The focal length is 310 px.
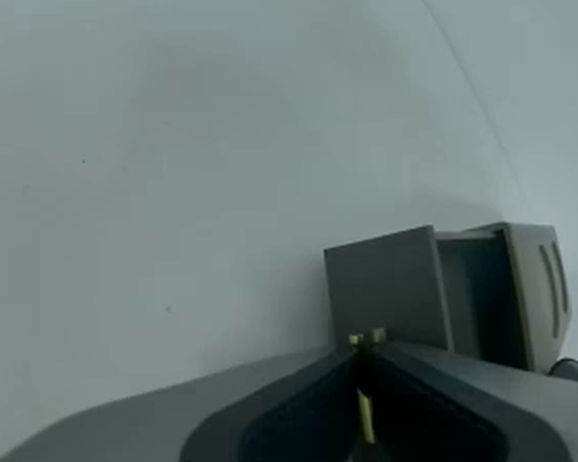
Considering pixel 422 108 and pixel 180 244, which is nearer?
pixel 180 244

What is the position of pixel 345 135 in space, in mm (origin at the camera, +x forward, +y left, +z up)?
(189, -35, 61)

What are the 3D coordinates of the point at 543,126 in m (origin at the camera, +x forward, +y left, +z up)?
(0.395, -0.424, 0.171)

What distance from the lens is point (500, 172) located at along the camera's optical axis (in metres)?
0.41

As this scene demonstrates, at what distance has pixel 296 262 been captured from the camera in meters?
0.15

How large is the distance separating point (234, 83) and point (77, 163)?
0.08m

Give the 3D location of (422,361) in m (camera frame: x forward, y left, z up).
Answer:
(0.084, -0.038, -0.040)

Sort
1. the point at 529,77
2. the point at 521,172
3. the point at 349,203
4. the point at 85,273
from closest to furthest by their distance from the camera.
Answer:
1. the point at 85,273
2. the point at 349,203
3. the point at 529,77
4. the point at 521,172

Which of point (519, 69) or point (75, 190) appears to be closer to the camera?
point (75, 190)

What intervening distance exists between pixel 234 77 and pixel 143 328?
0.12 m

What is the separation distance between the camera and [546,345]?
0.533 feet

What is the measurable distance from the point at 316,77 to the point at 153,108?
107 millimetres

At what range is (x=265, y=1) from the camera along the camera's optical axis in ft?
0.55

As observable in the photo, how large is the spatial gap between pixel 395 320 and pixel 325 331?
4.4cm

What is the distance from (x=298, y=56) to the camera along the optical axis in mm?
176

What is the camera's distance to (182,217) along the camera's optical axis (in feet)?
0.39

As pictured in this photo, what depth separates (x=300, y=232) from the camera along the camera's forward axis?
0.15 meters

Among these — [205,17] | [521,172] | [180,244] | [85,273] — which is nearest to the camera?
[85,273]

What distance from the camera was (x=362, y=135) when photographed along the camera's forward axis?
0.20 meters

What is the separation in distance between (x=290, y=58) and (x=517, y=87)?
1.443 feet

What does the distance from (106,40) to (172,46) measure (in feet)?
0.10

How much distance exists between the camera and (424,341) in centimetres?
10.9

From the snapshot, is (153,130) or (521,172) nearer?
(153,130)
